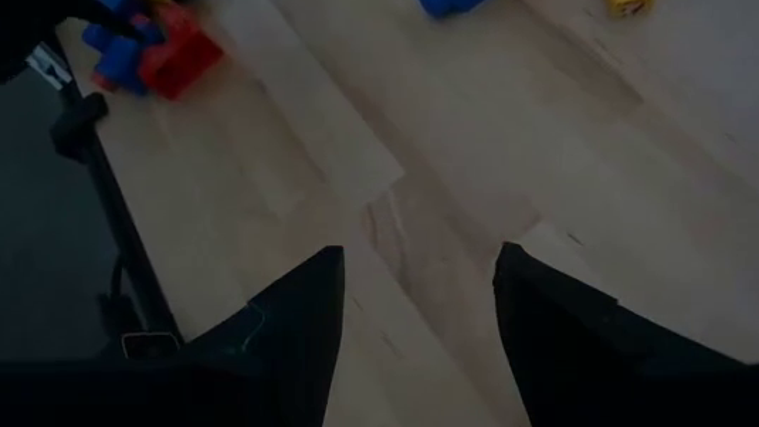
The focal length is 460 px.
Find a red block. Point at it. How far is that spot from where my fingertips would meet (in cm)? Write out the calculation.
Where the fingertips would meet: pixel (422, 263), depth: about 10.9 cm
Red block: pixel (179, 60), depth: about 37.6 cm
Ahead = object depth - fingertip depth = 37.6 - 10.9 = 26.7 cm
Right of the fingertips: about -17.3 cm
Down from the fingertips: about -12.1 cm
Straight-line distance = sqrt(ahead^2 + right^2 + down^2) = sqrt(26.7^2 + (-17.3)^2 + (-12.1)^2) = 34.0 cm
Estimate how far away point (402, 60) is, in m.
0.337
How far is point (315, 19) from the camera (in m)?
0.375
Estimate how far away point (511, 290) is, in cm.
9.2
